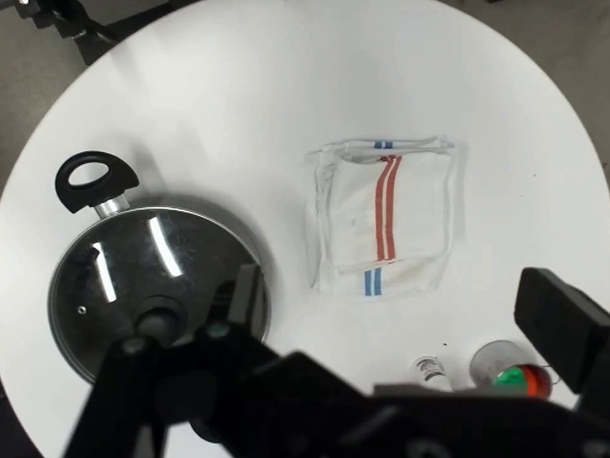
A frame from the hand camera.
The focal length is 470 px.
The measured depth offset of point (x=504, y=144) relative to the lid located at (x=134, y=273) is 10.0 centimetres.
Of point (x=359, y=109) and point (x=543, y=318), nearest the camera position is point (x=543, y=318).
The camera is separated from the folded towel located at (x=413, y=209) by 59.6 centimetres.
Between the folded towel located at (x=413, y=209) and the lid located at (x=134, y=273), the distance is 34.7 centimetres.
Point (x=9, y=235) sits 58.9 centimetres from the camera.
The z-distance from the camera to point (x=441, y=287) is 67.0 centimetres.
